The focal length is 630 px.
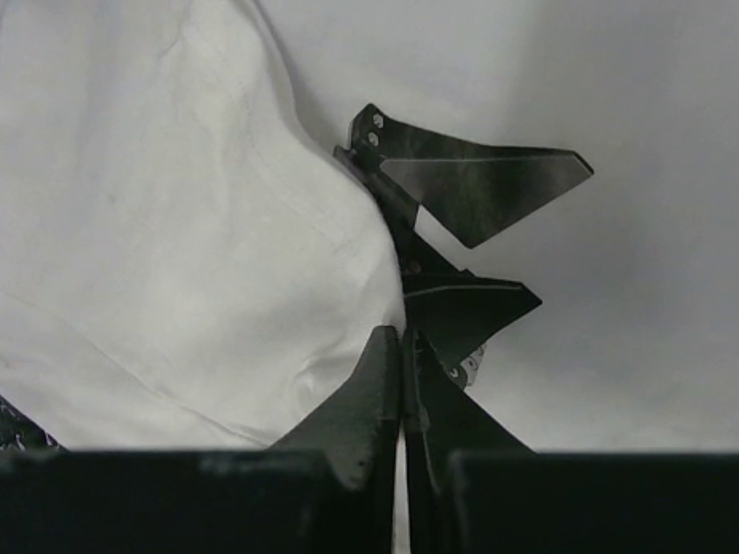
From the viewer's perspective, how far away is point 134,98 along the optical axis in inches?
7.60

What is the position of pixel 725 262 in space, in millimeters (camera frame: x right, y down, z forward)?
(69, -3, 116)

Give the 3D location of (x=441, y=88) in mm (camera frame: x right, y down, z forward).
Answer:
(16, -42, 137)

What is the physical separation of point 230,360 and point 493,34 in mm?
135

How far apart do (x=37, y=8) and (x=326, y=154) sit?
4.85 inches

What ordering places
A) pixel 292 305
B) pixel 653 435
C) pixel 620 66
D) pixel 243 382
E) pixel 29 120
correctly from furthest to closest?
pixel 29 120
pixel 243 382
pixel 292 305
pixel 653 435
pixel 620 66

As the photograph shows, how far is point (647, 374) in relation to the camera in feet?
0.438

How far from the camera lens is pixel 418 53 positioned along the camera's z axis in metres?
0.137

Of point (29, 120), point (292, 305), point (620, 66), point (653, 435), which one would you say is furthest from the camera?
point (29, 120)

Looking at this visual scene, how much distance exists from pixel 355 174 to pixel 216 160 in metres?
0.047

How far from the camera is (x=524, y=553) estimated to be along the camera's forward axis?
0.102 feet

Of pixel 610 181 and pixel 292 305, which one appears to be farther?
pixel 292 305

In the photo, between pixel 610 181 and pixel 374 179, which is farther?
pixel 374 179

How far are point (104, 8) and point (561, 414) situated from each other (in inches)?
6.84

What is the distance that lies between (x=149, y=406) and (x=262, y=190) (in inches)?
4.82

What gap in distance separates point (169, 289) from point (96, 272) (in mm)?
42

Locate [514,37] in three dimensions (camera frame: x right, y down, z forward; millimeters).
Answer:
(29, -48, 124)

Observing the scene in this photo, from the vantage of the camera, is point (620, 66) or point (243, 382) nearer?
point (620, 66)

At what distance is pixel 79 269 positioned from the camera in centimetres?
24.7

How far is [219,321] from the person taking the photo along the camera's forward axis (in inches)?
8.17

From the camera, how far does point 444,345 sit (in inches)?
6.36

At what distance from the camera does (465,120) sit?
5.36 inches

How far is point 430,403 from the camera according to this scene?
0.320 ft
